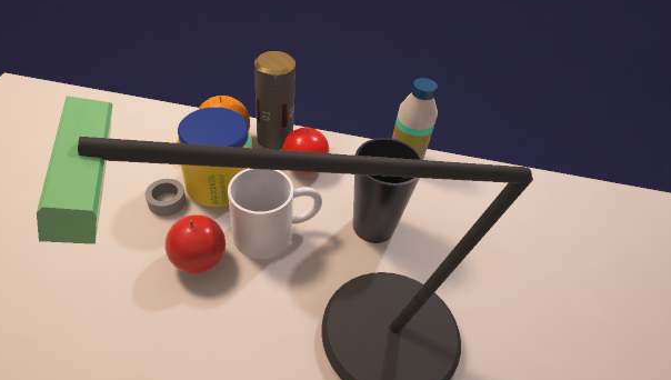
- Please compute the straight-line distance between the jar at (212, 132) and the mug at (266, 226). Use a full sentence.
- The segment joining the jar at (212, 132) and the mug at (266, 226) has a length of 13.3 centimeters.
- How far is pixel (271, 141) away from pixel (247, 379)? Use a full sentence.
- Pixel (271, 141) and pixel (247, 379) sit about 33.1 centimeters from each other.
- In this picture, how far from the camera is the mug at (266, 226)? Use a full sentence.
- The mug at (266, 226) sits 50.8 centimeters from the camera.
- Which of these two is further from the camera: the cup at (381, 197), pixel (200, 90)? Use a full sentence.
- Between the cup at (381, 197) and pixel (200, 90), the object deeper in the scene is pixel (200, 90).
